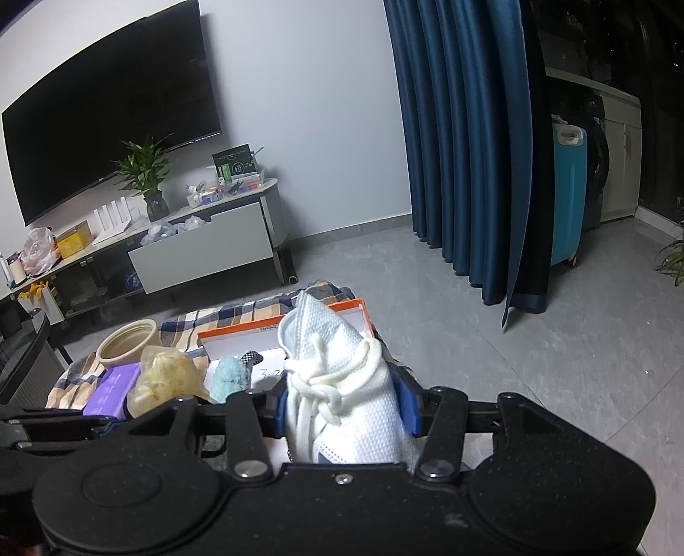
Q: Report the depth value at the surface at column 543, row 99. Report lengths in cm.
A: 57.6cm
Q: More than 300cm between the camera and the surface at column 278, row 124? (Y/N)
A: N
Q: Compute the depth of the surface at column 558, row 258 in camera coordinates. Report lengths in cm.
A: 104.2cm
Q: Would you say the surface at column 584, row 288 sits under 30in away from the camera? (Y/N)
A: N
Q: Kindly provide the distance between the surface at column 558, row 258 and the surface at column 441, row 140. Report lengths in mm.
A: 656mm
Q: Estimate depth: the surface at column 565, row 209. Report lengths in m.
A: 0.921m
